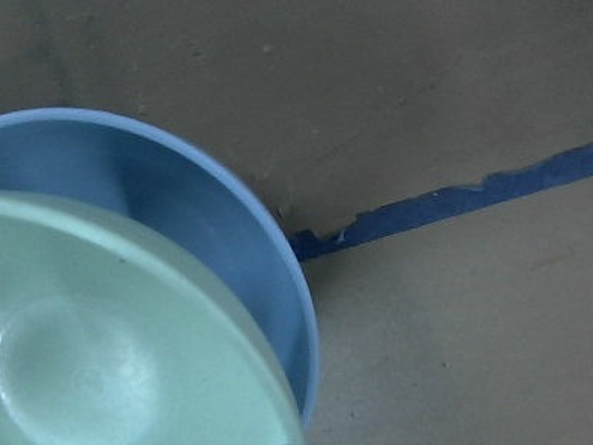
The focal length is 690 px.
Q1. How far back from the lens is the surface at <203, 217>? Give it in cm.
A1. 22.5

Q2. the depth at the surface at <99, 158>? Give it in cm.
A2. 21.6

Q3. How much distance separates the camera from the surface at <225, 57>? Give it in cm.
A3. 22.1

